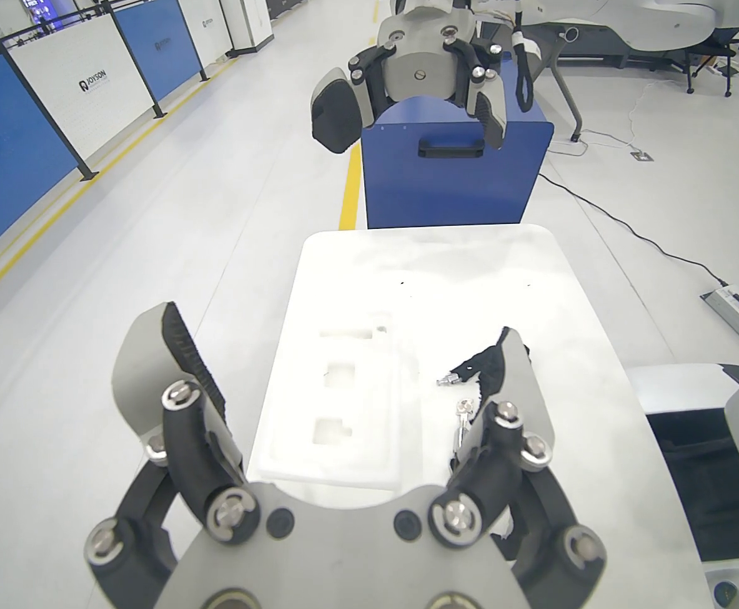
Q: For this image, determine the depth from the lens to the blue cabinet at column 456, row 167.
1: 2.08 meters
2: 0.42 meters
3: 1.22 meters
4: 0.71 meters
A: 4
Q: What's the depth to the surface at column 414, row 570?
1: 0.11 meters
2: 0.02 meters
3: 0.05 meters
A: 3
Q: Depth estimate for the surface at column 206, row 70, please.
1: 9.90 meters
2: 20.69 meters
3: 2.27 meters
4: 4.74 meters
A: 4
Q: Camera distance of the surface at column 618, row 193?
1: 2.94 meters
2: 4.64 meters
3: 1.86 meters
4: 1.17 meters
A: 3
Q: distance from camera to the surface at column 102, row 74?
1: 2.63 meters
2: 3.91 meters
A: 1
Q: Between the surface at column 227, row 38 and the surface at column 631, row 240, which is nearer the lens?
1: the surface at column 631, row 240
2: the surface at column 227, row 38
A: 1
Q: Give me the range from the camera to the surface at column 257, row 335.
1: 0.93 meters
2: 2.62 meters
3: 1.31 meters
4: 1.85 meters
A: 3
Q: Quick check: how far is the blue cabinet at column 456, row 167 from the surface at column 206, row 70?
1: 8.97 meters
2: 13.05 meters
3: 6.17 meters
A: 3
